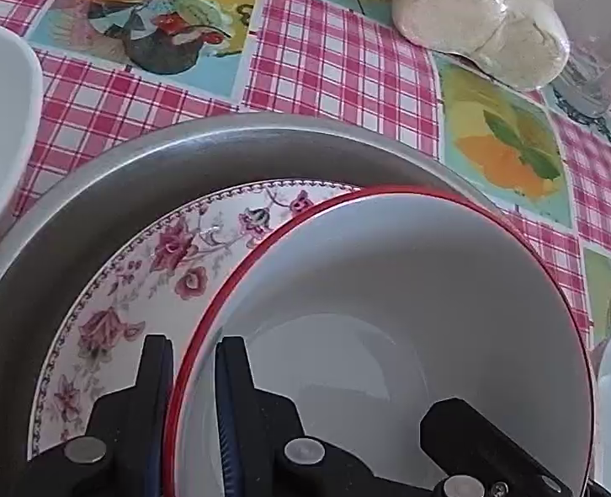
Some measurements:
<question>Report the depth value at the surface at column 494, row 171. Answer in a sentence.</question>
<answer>The surface at column 494, row 171 is at a depth of 0.315 metres.</answer>
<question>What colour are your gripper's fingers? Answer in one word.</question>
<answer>Black</answer>
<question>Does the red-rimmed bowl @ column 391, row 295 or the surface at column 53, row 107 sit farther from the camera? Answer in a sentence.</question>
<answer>Between the red-rimmed bowl @ column 391, row 295 and the surface at column 53, row 107, the more distant from the lens is the surface at column 53, row 107.</answer>
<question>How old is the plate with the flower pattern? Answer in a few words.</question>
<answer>Can't tell from the photo.</answer>
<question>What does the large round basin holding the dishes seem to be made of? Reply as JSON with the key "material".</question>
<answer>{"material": "metal"}</answer>
